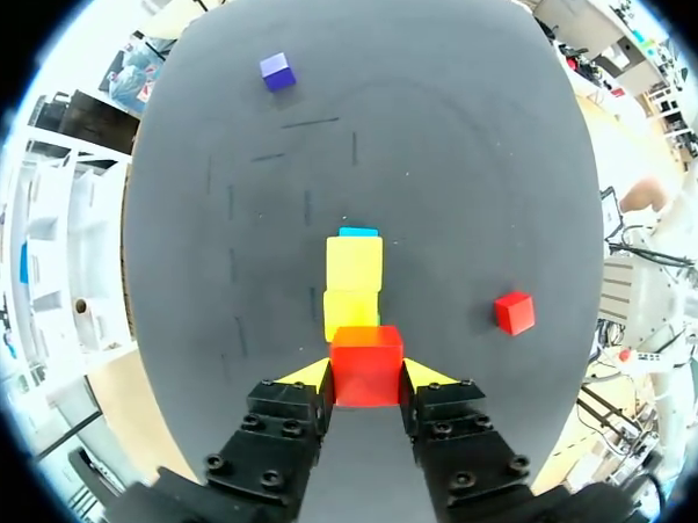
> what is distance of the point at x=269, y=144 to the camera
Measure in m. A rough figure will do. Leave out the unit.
0.22
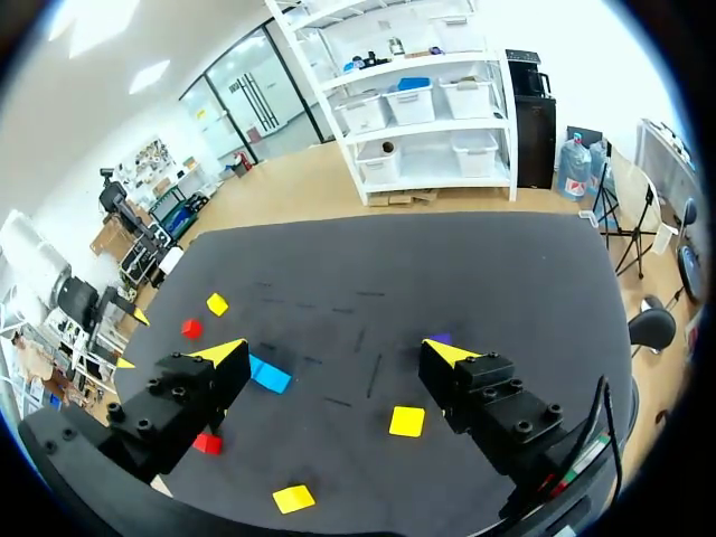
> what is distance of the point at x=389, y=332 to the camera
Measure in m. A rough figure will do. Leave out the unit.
0.29
